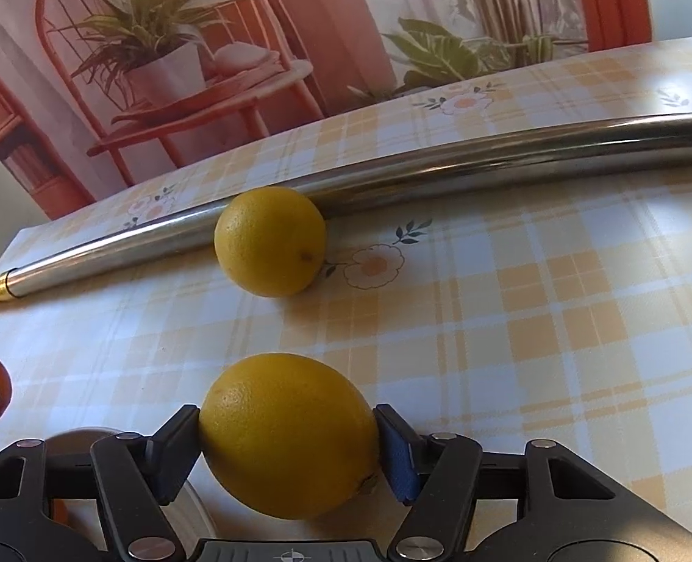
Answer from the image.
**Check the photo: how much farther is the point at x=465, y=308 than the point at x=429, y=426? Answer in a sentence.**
The point at x=465, y=308 sits 3.1cm further back.

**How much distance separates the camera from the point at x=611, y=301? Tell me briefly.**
Around 17.0cm.

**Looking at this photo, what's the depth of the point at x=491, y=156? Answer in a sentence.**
The camera is 22.2cm from the point at x=491, y=156.

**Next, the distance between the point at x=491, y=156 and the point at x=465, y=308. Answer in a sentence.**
I get 8.3cm.

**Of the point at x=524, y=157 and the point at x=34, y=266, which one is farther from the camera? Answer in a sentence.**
The point at x=34, y=266 is more distant.

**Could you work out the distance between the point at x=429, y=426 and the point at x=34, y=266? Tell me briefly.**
Looks like 36.7cm.

